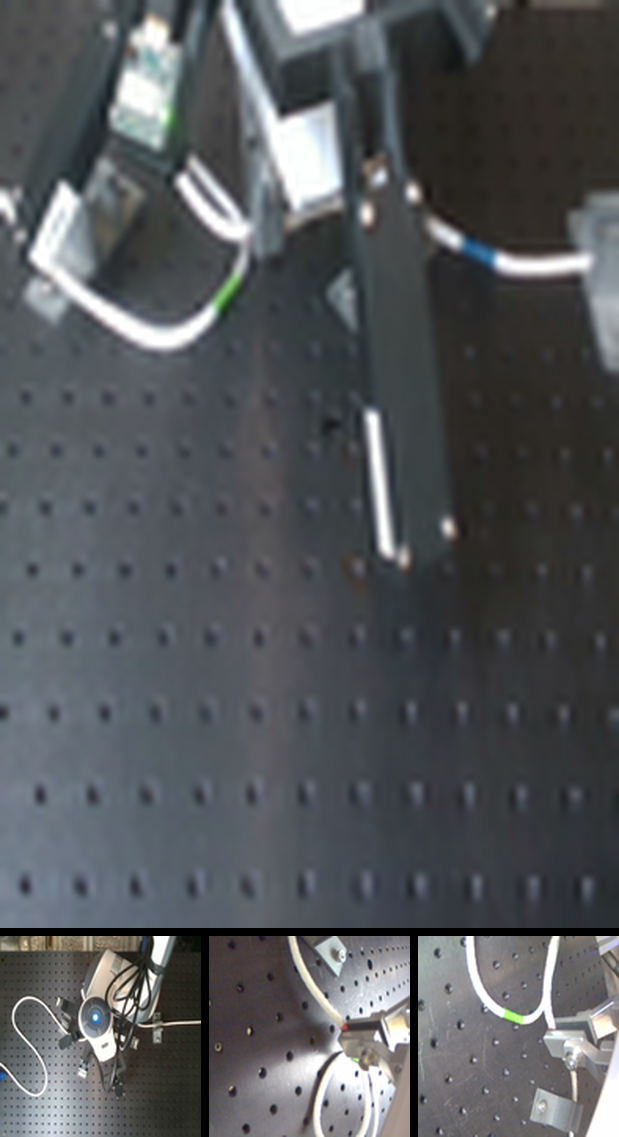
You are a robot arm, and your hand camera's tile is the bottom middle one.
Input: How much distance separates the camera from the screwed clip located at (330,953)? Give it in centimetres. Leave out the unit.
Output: 15.1
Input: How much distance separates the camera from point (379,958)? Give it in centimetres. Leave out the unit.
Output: 21.0
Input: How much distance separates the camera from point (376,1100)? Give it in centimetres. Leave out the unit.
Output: 19.6
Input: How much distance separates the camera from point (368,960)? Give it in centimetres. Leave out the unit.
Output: 19.8
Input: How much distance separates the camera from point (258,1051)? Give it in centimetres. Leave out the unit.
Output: 11.6
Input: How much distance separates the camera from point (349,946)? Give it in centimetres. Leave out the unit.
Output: 17.1
